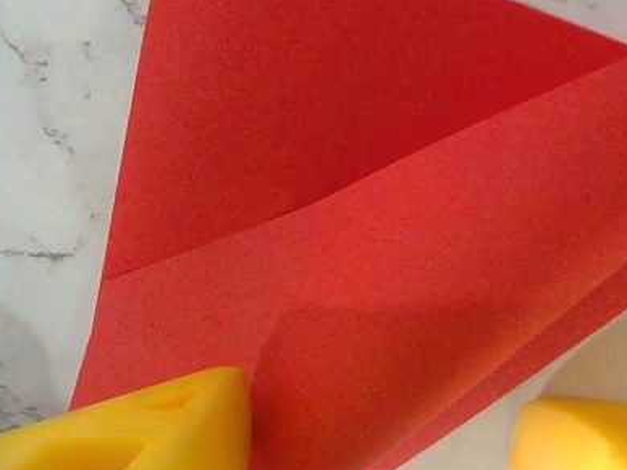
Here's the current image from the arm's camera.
left/right distance from the fingertips to the folded red paper at pixel (417, 201)
Roughly is fine.
2 millimetres to the right

In the wrist camera, up or down from the end effector centerline, how far is the folded red paper at pixel (417, 201)? Roughly is fine.
33 millimetres up

What's the z-distance of the folded red paper at pixel (417, 201) from the camera? Roughly is fine.
81 millimetres

